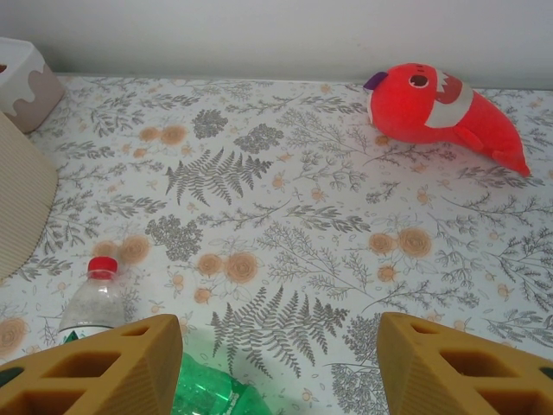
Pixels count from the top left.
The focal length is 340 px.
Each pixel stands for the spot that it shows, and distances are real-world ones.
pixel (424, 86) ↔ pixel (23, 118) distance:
604 mm
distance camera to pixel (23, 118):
544 mm
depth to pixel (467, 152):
476 mm
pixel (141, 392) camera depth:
69 mm
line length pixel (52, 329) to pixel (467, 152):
587 mm
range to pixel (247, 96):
566 mm
